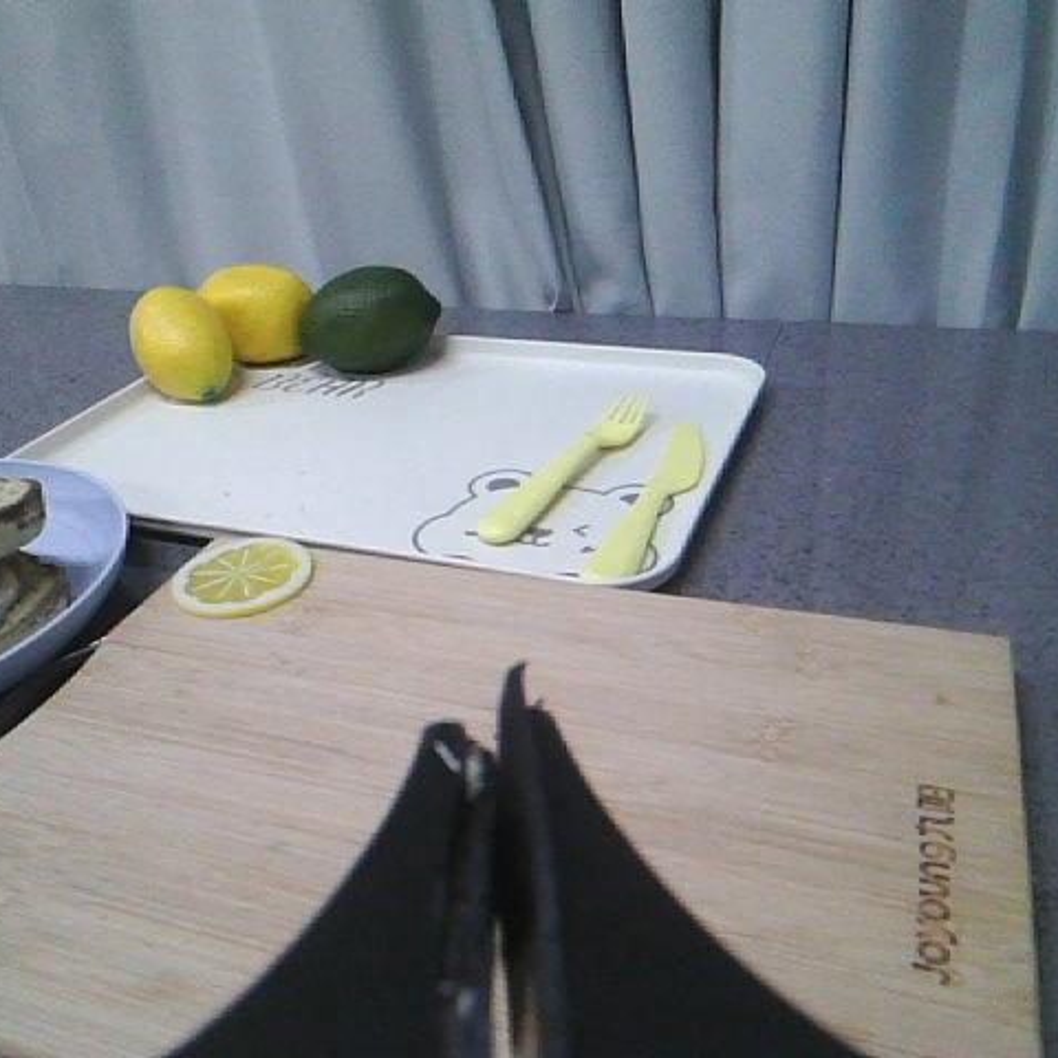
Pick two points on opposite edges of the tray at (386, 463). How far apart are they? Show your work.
Real size ~ 37.5 cm
Edges: (55, 427), (719, 473)
Apparent size = sqrt((719 - 55)**2 + (473 - 427)**2) = 666 px
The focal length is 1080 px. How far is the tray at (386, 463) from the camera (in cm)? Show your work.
Distance from the camera = focal length * real size / apparent size = 1080 * 37.5 / 666 = 60.8 cm
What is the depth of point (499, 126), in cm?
72.0
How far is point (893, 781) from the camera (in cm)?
32.6
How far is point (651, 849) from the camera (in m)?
0.311
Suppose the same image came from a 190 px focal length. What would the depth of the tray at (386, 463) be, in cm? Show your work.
Distance from the camera = focal length * real size / apparent size = 190 * 37.5 / 666 = 10.7 cm
